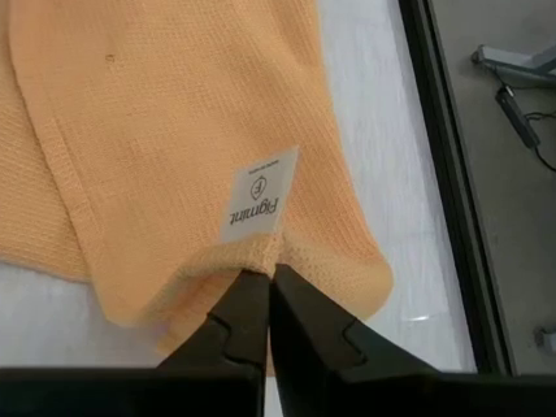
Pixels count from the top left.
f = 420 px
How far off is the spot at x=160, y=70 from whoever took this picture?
26.1 cm

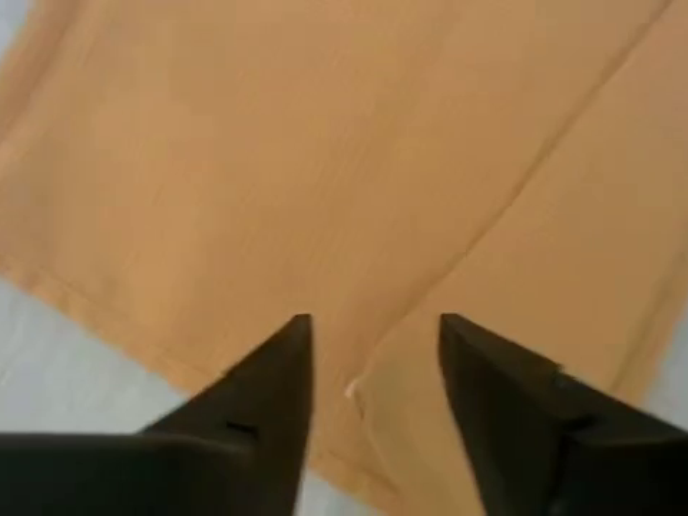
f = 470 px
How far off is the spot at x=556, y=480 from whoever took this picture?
6.2 cm

